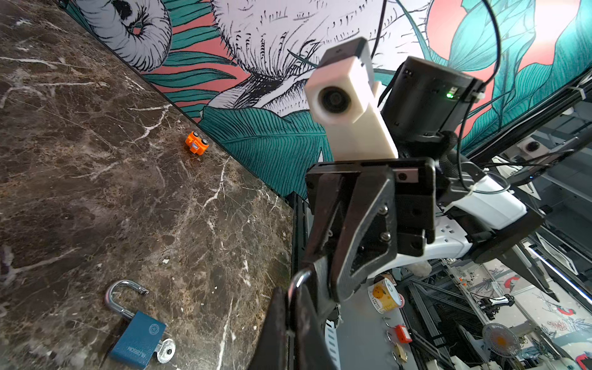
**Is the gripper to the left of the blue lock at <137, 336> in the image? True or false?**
False.

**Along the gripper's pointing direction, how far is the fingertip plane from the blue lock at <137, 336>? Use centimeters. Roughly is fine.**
6 centimetres.

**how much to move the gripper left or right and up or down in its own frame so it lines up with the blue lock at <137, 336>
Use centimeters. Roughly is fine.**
Left 15 centimetres, then down 13 centimetres.

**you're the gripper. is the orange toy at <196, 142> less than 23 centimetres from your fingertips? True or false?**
False.

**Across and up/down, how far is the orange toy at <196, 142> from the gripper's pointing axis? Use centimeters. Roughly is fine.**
Left 19 centimetres, then down 5 centimetres.

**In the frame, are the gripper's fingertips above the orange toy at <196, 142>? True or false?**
False.

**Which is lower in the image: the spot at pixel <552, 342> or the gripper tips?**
The spot at pixel <552, 342>.

